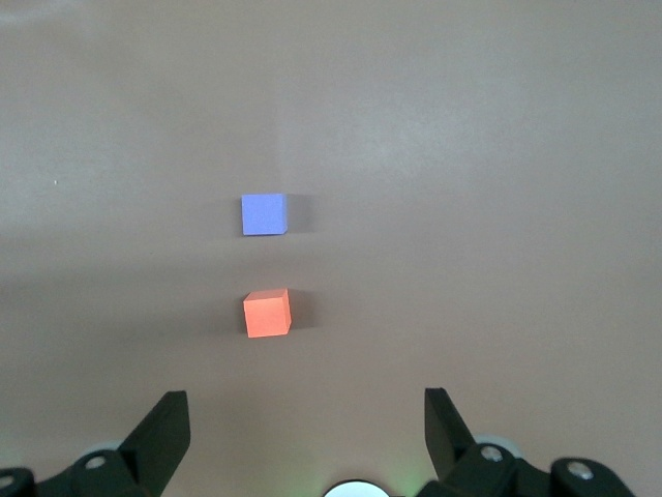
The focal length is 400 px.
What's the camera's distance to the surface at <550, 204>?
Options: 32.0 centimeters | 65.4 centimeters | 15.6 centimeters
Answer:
65.4 centimeters
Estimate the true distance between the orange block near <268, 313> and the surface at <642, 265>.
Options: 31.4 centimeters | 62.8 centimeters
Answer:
62.8 centimeters
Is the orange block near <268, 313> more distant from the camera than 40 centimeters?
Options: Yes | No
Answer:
Yes
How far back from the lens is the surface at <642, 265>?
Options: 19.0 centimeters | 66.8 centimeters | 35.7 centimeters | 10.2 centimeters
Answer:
66.8 centimeters
